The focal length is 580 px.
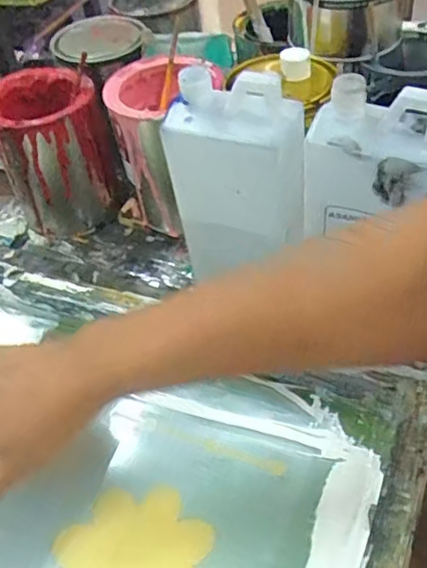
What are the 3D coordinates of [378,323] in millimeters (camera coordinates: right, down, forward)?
(89, 21, 310)

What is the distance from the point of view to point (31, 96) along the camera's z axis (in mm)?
601

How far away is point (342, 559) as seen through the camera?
38.3 centimetres

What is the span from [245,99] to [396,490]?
0.280 m

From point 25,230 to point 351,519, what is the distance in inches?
17.85

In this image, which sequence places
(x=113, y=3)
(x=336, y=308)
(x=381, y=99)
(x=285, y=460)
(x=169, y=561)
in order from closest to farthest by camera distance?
1. (x=336, y=308)
2. (x=169, y=561)
3. (x=285, y=460)
4. (x=381, y=99)
5. (x=113, y=3)

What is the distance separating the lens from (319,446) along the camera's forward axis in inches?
17.22

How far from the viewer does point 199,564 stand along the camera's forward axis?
1.273ft

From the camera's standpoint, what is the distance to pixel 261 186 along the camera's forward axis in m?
0.427

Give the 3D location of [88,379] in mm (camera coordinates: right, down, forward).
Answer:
(-72, 55, 343)

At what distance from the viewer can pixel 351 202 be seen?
414 mm

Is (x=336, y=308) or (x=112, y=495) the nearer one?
(x=336, y=308)

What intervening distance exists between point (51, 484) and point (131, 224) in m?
0.288

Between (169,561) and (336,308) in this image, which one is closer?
(336,308)

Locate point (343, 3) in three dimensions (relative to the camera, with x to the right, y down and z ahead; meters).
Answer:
(0.110, -0.238, 0.485)

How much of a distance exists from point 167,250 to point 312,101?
213mm

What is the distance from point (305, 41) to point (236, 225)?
205 millimetres

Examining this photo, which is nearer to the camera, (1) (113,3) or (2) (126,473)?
(2) (126,473)

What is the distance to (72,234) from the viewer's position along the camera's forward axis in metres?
0.636

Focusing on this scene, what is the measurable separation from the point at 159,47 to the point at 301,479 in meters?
0.453

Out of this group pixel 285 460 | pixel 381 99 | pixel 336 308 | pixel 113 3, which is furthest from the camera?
pixel 113 3

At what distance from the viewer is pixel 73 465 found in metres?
0.445

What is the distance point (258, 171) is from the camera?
41.6cm
